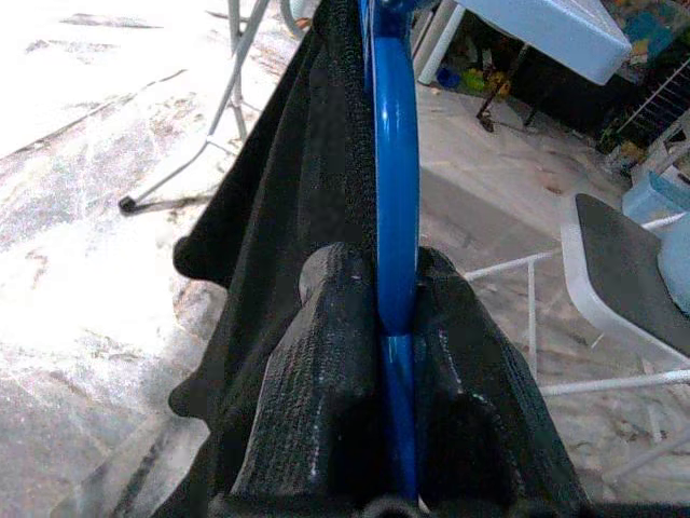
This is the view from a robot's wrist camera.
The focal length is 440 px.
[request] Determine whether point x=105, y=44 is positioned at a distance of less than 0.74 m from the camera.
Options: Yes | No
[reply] No
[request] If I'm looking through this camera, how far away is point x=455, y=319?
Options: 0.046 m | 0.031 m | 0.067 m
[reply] 0.067 m
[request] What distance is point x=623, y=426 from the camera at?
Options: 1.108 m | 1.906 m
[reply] 1.108 m
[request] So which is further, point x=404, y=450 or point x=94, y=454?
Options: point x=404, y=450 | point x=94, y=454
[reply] point x=94, y=454
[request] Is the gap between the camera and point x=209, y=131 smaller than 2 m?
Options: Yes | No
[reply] Yes
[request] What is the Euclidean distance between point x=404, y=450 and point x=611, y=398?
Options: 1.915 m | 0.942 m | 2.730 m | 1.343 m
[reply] 1.343 m
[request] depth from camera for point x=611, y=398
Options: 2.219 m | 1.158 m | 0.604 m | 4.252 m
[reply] 1.158 m
